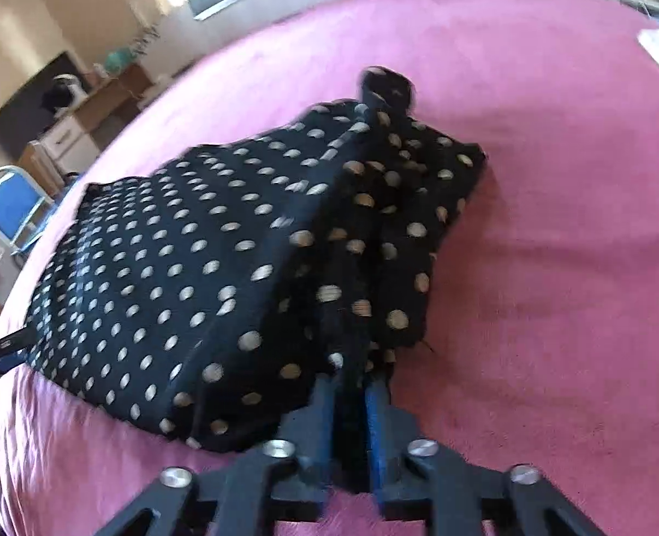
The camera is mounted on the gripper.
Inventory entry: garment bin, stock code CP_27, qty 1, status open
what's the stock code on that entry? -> CP_27
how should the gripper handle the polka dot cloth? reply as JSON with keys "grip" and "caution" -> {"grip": "pinch a fold or edge gently and lift slowly", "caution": "avoid catching the pink cover underneath or snagging the fabric"}
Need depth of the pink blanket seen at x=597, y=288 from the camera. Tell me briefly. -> Approximately 11.0cm.
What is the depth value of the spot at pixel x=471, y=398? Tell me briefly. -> It's 11.0cm away.
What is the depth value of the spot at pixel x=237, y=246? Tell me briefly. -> 17.0cm from the camera.
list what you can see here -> Polka dot cloth, pink fabric cover, dark gripper fingers, a desk with drawers, and a blue chair.
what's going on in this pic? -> A two-fingered gripper is at a rumpled black cloth with light polka dots lying on a pink fabric surface, with a desk and a blue chair in the background.
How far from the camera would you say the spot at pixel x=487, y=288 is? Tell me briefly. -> Close to 13.4cm.
